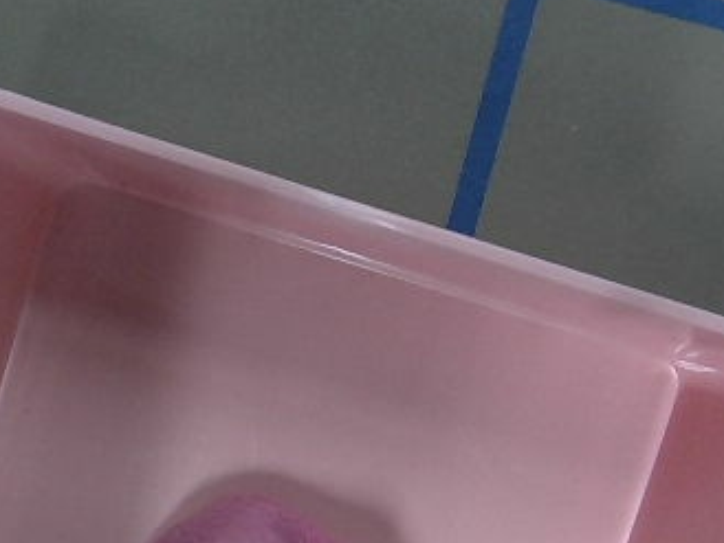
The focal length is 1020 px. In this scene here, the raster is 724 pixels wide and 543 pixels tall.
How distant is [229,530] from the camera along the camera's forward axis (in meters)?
0.330

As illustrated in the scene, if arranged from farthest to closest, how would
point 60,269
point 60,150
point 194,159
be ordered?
point 60,269 → point 60,150 → point 194,159

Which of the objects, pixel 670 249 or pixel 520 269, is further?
pixel 670 249

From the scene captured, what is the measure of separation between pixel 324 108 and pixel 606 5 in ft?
0.332

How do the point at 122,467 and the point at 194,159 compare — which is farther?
the point at 122,467

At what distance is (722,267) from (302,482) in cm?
16.3

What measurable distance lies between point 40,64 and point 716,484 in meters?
0.258

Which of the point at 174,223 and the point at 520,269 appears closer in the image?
the point at 520,269

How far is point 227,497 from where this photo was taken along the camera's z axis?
13.56 inches

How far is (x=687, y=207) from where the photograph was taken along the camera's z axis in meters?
0.359

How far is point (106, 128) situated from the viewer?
0.245 m

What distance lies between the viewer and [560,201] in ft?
1.167

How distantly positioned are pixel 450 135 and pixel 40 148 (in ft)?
0.452

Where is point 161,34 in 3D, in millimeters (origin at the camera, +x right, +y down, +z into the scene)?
(-68, -80, 346)

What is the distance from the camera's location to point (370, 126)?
35.1 centimetres

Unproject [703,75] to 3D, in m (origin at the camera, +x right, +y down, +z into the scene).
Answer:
(0.115, -0.066, 0.359)

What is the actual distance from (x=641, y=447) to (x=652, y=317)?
0.107 metres

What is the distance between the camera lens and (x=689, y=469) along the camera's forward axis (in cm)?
33.6

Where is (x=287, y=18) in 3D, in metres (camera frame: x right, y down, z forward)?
(-0.025, -0.085, 0.349)

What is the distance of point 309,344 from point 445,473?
66mm

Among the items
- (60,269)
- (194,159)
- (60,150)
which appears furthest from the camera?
(60,269)

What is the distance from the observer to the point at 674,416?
0.356 metres

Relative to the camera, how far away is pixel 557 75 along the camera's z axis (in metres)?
0.356
